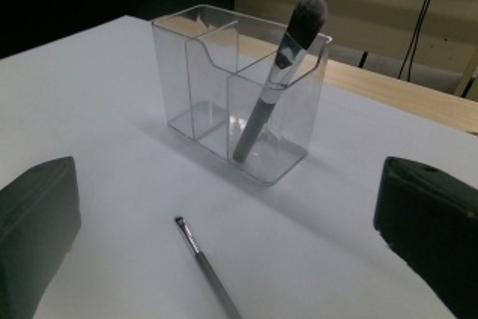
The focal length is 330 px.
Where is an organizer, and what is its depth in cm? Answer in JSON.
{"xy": [217, 42], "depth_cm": 25.9}
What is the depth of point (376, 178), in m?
0.251
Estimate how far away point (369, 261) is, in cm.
20.0
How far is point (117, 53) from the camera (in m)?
0.462
